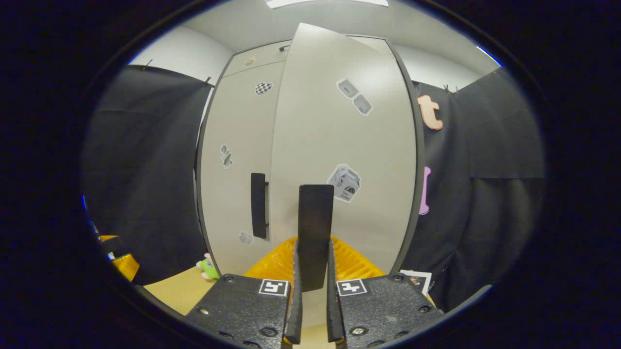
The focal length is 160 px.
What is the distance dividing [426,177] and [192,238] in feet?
5.251

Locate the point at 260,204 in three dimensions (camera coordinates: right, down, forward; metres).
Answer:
(-0.099, 0.056, 0.282)

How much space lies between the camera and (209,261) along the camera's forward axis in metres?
0.503

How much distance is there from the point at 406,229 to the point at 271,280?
281 mm

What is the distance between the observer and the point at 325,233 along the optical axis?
12.1 centimetres

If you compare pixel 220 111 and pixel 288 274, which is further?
pixel 220 111

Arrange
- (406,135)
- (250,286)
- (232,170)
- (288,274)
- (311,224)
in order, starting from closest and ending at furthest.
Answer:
(250,286), (288,274), (311,224), (406,135), (232,170)

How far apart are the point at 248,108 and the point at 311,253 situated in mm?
362

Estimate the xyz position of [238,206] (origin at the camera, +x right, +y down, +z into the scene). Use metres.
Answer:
(-0.168, 0.073, 0.324)

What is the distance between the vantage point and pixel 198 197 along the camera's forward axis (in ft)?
1.138

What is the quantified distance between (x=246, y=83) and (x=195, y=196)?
1.073 metres

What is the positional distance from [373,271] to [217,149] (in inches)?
15.85

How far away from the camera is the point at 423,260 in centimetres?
71.5

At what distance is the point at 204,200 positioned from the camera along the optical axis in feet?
1.132

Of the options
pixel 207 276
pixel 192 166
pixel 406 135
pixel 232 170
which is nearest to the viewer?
pixel 406 135

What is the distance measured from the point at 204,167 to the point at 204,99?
0.955 m

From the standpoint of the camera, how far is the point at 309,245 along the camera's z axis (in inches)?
4.73

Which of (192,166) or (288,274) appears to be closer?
(288,274)

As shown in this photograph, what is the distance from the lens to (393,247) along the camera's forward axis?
0.253 meters

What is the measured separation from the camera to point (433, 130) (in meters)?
0.688

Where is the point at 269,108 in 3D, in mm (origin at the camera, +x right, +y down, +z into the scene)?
(-94, -176, 304)

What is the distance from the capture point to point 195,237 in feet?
2.668

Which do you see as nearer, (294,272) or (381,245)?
(294,272)
